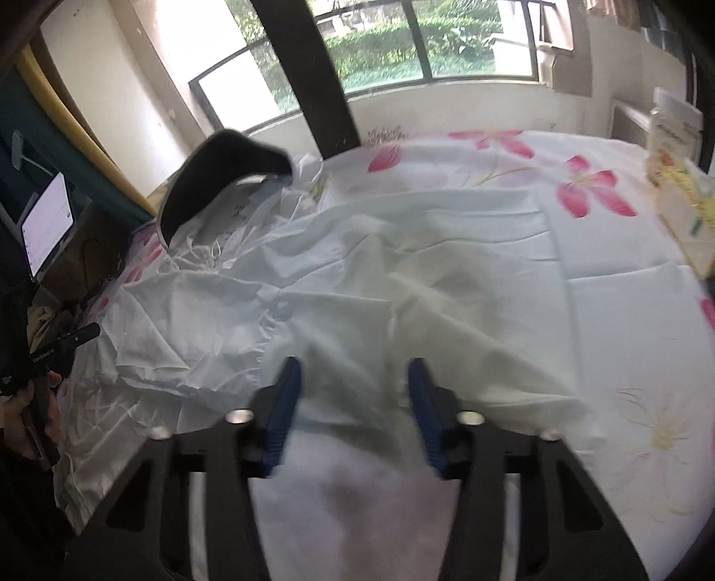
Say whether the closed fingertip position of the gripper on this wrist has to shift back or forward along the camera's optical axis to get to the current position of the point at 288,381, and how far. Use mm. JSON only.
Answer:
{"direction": "back", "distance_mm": 28}

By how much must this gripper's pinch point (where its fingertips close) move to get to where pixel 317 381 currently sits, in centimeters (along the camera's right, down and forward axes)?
(-2.1, 1.1, 2.0)

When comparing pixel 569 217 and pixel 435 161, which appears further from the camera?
pixel 435 161

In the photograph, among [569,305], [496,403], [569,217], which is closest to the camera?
[496,403]

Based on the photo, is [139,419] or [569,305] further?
[139,419]

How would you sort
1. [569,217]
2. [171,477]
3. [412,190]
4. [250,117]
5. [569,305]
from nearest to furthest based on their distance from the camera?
[171,477] < [569,305] < [569,217] < [412,190] < [250,117]

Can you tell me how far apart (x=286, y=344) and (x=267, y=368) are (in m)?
0.02

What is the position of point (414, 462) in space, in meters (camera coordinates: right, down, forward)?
(0.028, 0.076, 0.108)

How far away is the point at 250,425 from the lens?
0.07 metres

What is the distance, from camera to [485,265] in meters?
0.15

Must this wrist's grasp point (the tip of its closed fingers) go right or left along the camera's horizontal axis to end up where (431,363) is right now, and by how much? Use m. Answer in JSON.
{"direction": "right", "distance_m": 0.037}

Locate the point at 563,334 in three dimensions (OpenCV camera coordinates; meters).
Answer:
(0.110, 0.020, 0.113)

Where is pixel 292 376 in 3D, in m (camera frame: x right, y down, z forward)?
(-0.025, 0.032, 0.107)

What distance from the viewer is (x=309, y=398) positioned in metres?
0.14

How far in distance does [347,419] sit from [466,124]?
5.809 feet

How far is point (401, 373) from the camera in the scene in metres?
0.13

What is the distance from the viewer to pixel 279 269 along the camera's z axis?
20.4 centimetres

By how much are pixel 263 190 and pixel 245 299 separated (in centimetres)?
16.0

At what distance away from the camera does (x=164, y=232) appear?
30.1cm

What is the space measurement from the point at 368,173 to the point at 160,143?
1761mm

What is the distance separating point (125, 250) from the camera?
1.355ft

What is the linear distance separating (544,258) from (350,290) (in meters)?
0.13

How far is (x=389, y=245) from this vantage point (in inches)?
7.30

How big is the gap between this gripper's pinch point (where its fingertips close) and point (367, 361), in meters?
0.02

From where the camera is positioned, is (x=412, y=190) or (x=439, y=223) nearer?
(x=439, y=223)

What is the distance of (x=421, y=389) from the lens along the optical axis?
0.306 ft

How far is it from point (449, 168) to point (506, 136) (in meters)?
0.10
